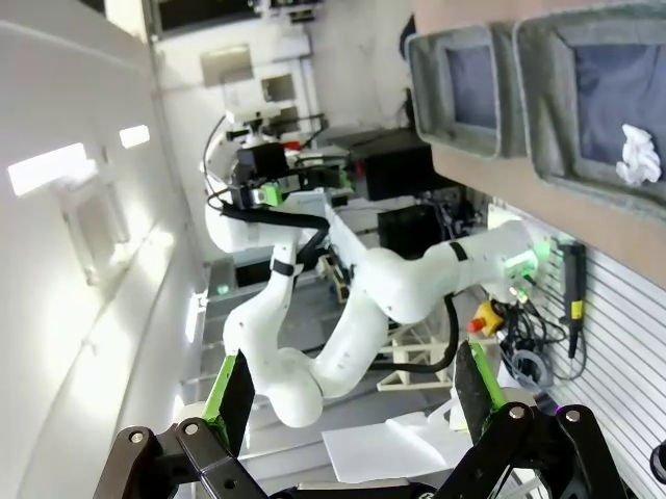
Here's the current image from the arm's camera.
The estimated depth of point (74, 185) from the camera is 96.9 in.
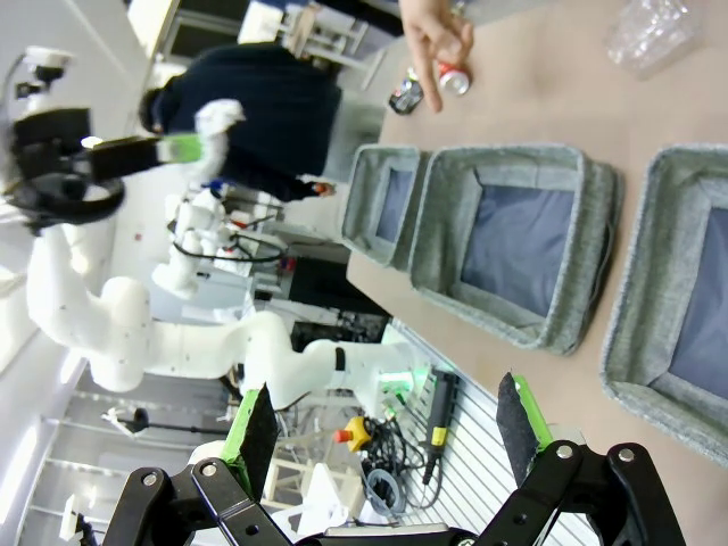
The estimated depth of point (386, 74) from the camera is 137.5 in.
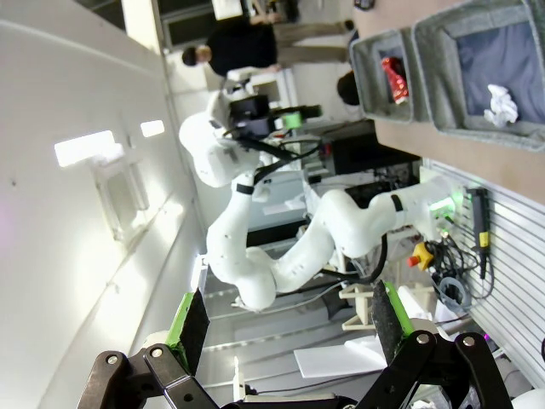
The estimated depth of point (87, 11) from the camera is 103.8 in.
